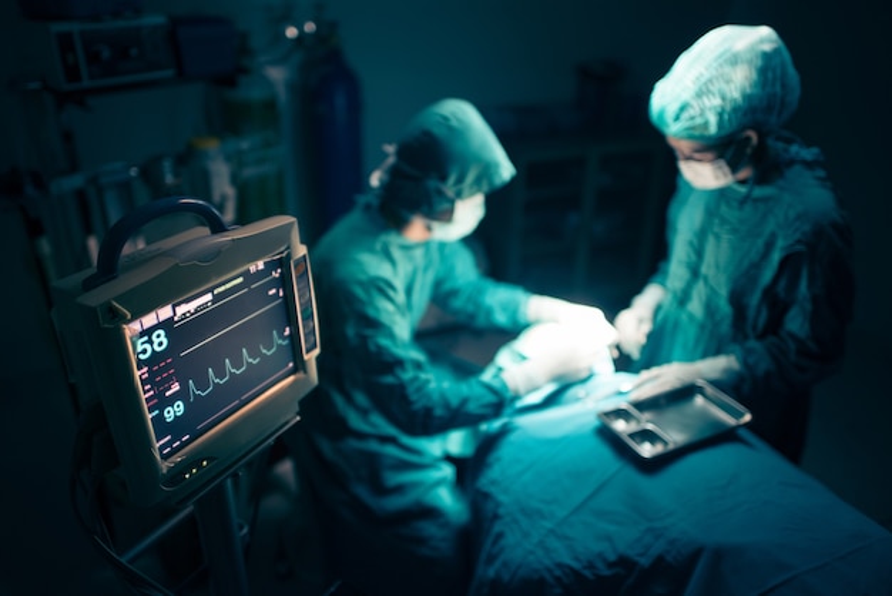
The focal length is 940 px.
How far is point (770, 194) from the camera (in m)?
1.751
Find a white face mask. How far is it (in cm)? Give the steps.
Position in the image: (460, 220)
Edge pixels: (432, 238), (485, 200)
Apparent size = sqrt((485 - 432)^2 + (238 - 200)^2) = 65 px
True size: about 12.8 cm
Depth = focal length * true size / apparent size = 940 * 12.8 / 65 = 185.1 cm
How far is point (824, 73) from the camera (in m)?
1.850
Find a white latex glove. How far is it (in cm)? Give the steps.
Position in the image: (683, 375)
Edge pixels: (629, 392), (738, 362)
Apparent size = sqrt((738 - 629)^2 + (392 - 362)^2) = 113 px
True size: about 21.0 cm
Depth = focal length * true size / apparent size = 940 * 21.0 / 113 = 174.7 cm
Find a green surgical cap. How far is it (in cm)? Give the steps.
Position in the image: (727, 86)
Edge pixels: (650, 116), (791, 60)
Apparent size = sqrt((791 - 650)^2 + (116 - 60)^2) = 152 px
True size: about 27.2 cm
Depth = focal length * true size / apparent size = 940 * 27.2 / 152 = 168.2 cm
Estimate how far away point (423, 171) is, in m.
1.742
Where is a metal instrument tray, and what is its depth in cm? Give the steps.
Position in the image: (674, 419)
Edge pixels: (604, 427), (745, 408)
Apparent size = sqrt((745 - 604)^2 + (427 - 408)^2) = 142 px
True size: about 24.5 cm
Depth = focal length * true size / apparent size = 940 * 24.5 / 142 = 162.2 cm
